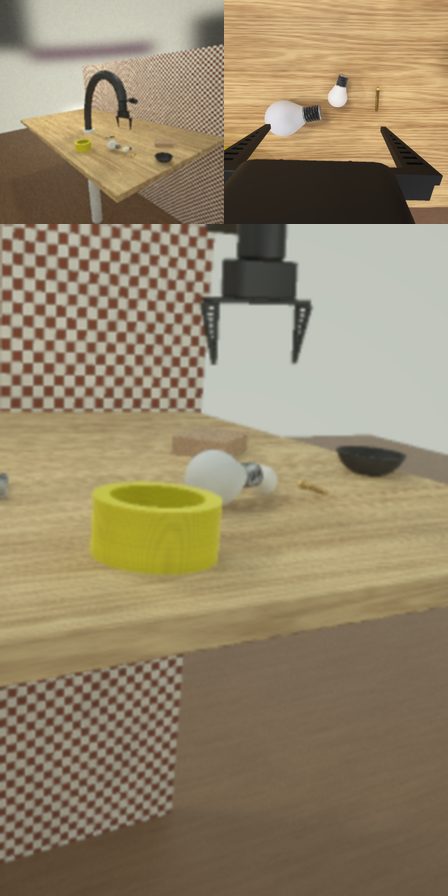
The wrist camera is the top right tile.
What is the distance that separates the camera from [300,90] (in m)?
0.273

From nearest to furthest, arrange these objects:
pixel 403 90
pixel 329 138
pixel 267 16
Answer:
pixel 267 16 < pixel 403 90 < pixel 329 138

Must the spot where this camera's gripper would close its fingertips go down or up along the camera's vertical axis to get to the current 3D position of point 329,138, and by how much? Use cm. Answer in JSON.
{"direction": "down", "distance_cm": 3.7}

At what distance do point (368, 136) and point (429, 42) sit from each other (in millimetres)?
181

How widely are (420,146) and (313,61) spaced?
0.258m

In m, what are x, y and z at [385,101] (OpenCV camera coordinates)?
(0.085, -0.018, 0.284)

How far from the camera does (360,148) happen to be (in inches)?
12.64

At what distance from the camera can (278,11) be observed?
0.746 ft

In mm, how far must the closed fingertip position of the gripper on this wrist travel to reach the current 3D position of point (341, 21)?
168

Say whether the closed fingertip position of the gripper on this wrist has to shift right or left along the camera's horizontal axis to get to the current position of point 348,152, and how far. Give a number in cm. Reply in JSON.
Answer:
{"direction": "right", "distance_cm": 3.4}

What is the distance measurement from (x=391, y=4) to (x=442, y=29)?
85mm

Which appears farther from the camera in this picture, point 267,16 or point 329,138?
point 329,138

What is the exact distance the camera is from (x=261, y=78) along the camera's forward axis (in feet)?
0.862

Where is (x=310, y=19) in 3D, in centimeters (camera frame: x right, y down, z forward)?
(-3.6, -13.0, 23.2)

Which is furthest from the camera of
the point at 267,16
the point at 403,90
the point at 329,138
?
the point at 329,138

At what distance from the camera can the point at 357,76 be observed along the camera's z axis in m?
0.266

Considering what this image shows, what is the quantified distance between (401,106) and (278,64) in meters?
0.215

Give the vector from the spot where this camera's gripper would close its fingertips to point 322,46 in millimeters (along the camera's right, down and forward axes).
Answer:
(-11, -111, 100)

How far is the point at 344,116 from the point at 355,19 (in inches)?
6.04

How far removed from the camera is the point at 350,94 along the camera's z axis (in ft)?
0.908

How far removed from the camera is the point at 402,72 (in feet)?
0.869

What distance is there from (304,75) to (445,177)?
363 mm

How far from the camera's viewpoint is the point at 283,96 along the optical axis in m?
0.275

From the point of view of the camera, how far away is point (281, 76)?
10.32 inches

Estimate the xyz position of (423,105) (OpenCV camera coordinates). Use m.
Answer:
(0.154, -0.012, 0.288)

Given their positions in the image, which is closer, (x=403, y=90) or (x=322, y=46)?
(x=322, y=46)

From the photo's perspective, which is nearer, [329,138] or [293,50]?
[293,50]
